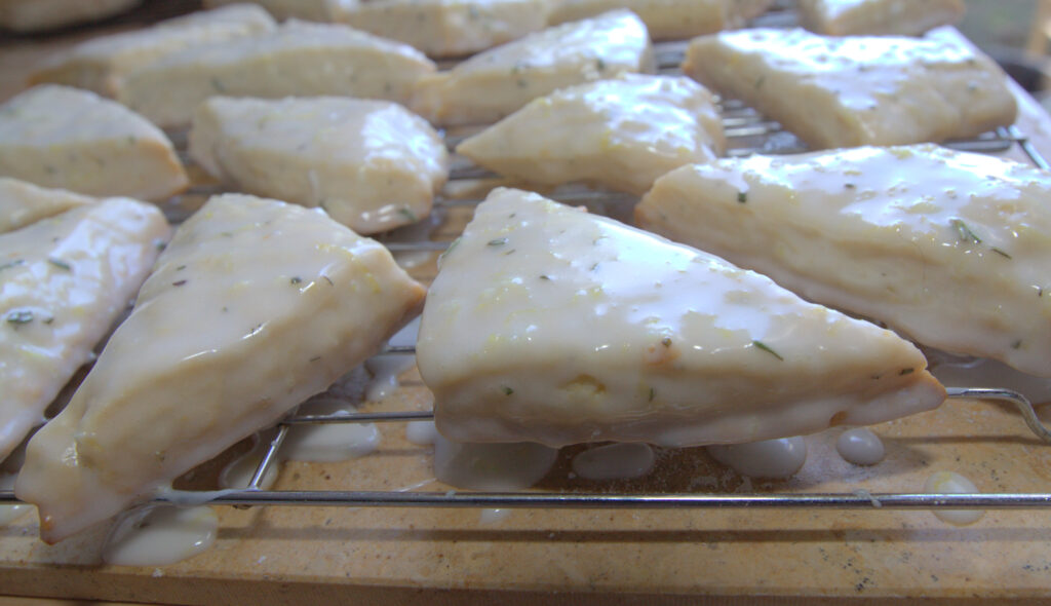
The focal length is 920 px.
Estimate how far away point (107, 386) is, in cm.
17.1
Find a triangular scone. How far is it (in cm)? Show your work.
Pixel: (639, 340)
Edge pixels: (425, 310), (942, 390)
Size in the image = √((942 − 425)² + (390 − 310)²) = 523 px
True size ≈ 9.5 cm
Distance = focal length × true size ÷ size in the image = 920 × 9.5 ÷ 523 = 16.7 cm
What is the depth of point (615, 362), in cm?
16.2
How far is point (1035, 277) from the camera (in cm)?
17.5
